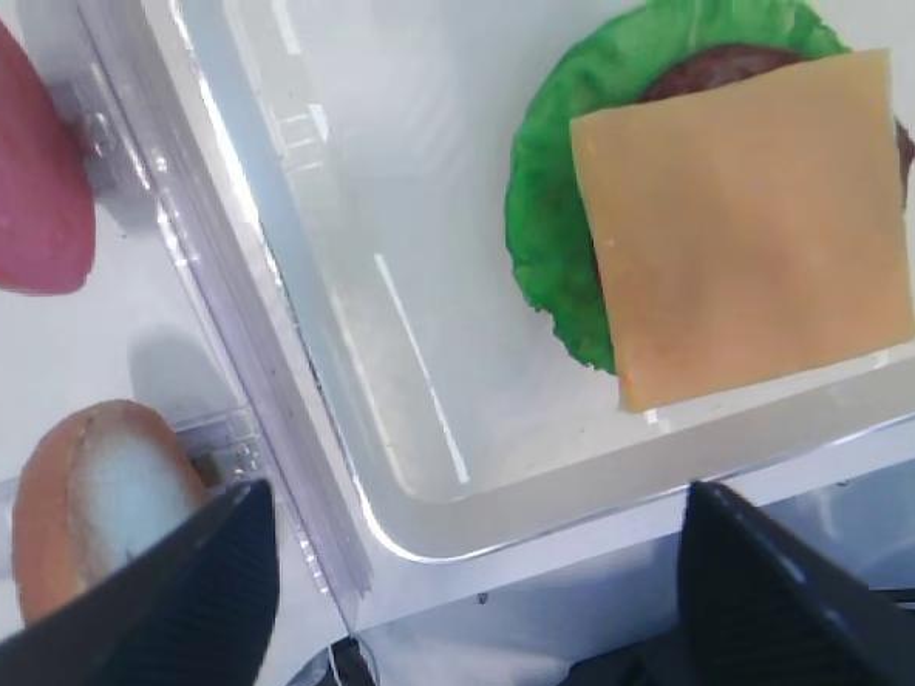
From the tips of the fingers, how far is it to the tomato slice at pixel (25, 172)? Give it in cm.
13.8 cm, roughly.
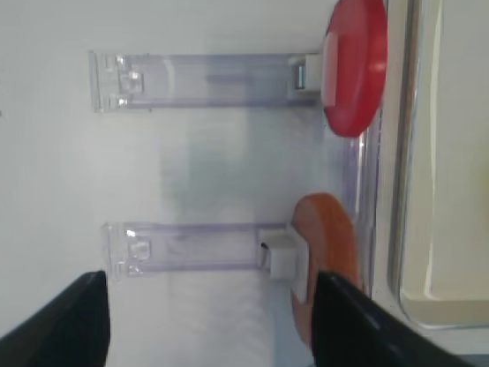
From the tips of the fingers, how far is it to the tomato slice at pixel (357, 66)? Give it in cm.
15.2 cm, roughly.
